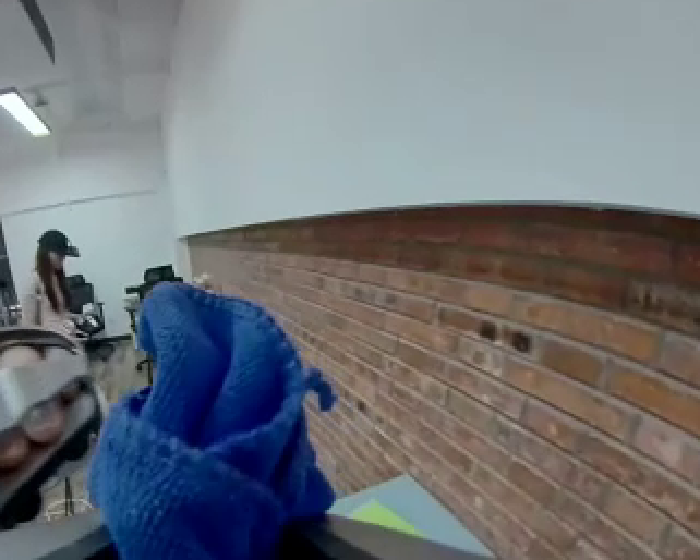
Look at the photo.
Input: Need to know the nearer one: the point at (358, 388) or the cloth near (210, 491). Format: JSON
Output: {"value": "cloth near (210, 491)"}
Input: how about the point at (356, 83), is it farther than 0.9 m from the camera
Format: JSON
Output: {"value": false}
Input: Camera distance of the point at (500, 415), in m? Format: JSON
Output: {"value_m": 0.611}
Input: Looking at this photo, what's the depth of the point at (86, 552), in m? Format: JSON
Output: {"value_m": 0.041}
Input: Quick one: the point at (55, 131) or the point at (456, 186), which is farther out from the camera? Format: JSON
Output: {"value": "point at (55, 131)"}
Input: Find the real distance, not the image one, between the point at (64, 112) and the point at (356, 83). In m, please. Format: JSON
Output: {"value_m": 3.851}
